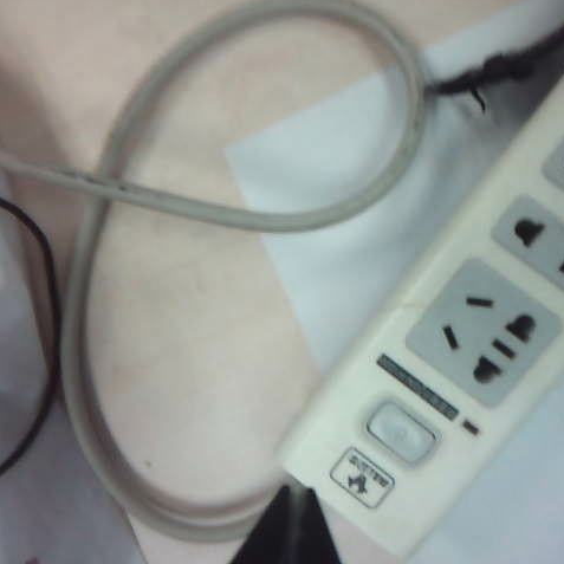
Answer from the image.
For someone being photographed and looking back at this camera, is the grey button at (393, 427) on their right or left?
left

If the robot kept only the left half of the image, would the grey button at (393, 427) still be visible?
no

